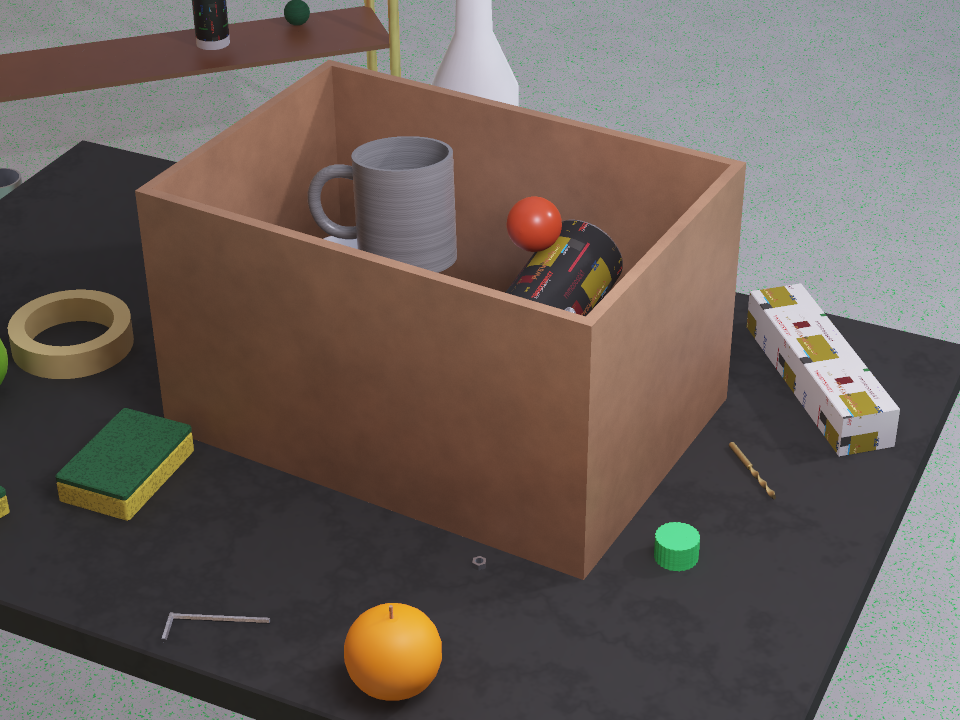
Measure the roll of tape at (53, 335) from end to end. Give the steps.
True span ~ 10.1 cm
Edge pixels: (10, 342), (131, 325)
Span in pixels = sqrt((131 - 10)**2 + (342 - 325)**2) = 122 px
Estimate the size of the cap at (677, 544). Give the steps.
True span ~ 3.6 cm
Edge pixels: (677, 522), (677, 570)
Span in pixels = 570 - 522 = 48 px
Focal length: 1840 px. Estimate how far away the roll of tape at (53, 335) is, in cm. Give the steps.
Distance from the camera = focal length * true span / span in pixels = 1840 * 10.1 / 122 = 152.3 cm
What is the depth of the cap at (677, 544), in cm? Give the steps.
Distance from the camera = focal length * true span / span in pixels = 1840 * 3.6 / 48 = 138.0 cm
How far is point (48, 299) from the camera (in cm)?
160.9
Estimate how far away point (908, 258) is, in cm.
292.1
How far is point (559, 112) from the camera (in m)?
3.35
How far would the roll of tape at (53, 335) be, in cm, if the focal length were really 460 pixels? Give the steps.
Distance from the camera = focal length * true span / span in pixels = 460 * 10.1 / 122 = 38.1 cm
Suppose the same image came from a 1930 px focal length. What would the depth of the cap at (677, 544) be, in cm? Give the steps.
Distance from the camera = focal length * true span / span in pixels = 1930 * 3.6 / 48 = 144.8 cm
